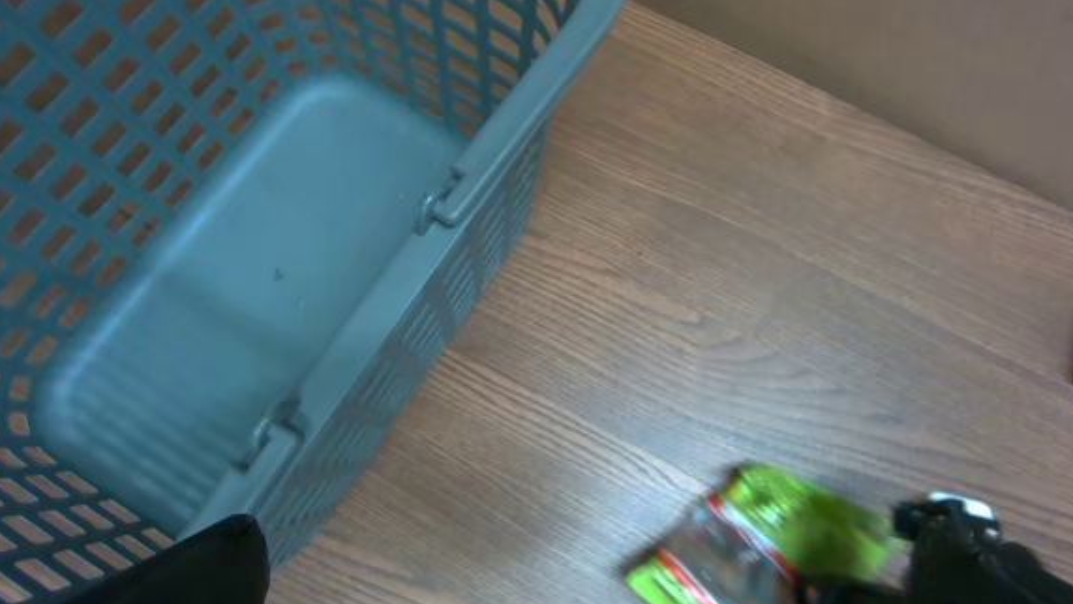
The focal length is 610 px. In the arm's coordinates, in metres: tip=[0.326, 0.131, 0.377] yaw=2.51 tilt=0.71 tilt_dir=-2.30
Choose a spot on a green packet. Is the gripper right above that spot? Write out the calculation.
Green packet: at (770, 529)
Going straight down, the gripper lands at: (535, 503)
Gap right in the image ≈ 0.182 m
Gap up in the image ≈ -0.020 m
Image right, in the arm's axes = (cos(yaw), sin(yaw)) = (cos(2.51), sin(2.51)) = (-0.807, 0.590)
Image up, in the arm's axes = (-sin(yaw), cos(yaw)) = (-0.590, -0.807)
Move = gap right * image right + gap up * image up = 0.182 * (-0.807, 0.590) + (-0.020) * (-0.590, -0.807) = (-0.135, 0.124) m
Goal = tip + move = (0.326, 0.131) + (-0.135, 0.124) = (0.191, 0.255) m
Length of the move = sqrt((-0.135)^2 + 0.124^2) = 0.183 m
Lined up (within 0.02 m)? 0.183 >= 0.02, so no
